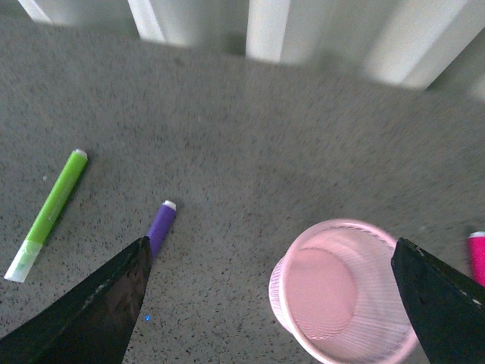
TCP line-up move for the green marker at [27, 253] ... left: 203 millimeters; down: 119 millimeters
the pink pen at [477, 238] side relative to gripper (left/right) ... right
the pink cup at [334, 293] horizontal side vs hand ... right
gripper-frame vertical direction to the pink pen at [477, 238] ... down
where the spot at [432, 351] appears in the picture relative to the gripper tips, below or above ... below
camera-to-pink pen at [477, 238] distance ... 314 millimeters
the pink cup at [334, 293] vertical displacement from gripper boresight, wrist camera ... down: 155 millimeters
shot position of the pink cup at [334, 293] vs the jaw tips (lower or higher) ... lower
